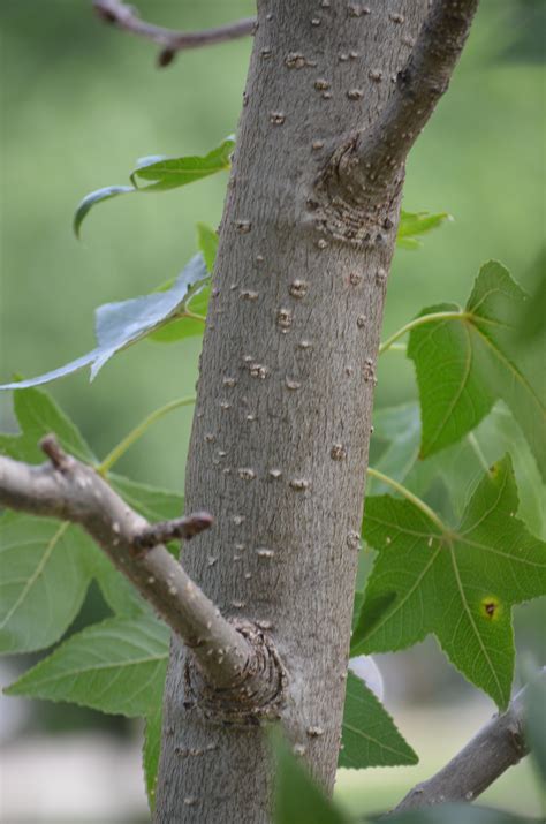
Prompt: distance from camera to the knot on trunk located at [356, 199] in millimeters?
Response: It's roughly 740 mm from the lens.

Prompt: Give me the range from the camera to the green leaf located at [105, 667]. I need it in millimeters.
Response: Its depth is about 962 mm.

Prompt: does the camera sit more than 300 mm from the side branch located at [477, 761]
Response: Yep

Prompt: Find out if the surface at [302, 491] is farther than 1000 mm from the camera
Response: Nope

Prompt: How far back from the lens is the surface at [268, 248] in millimeters?
Response: Its depth is about 744 mm.

Prompt: Between the side branch located at [477, 761] and the knot on trunk located at [356, 199], how far is it in millimeters?
Response: About 297 mm, straight-line.

Prompt: So how far away from us is the surface at [270, 708] in this picture in millimeters?
Response: About 713 mm from the camera.

Prompt: Checking: how far is the surface at [263, 153] from my camera right now in millimeters?
Response: 754 mm, roughly.

